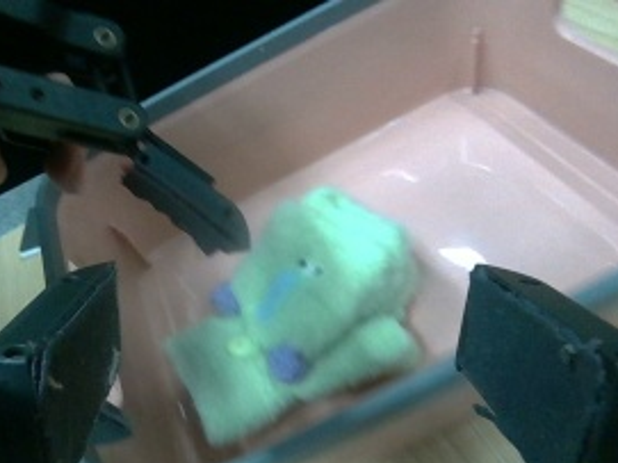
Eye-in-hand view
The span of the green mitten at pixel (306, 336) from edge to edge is 74 mm.
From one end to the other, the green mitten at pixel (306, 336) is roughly 109 mm.
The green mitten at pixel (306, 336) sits 199 mm from the camera.
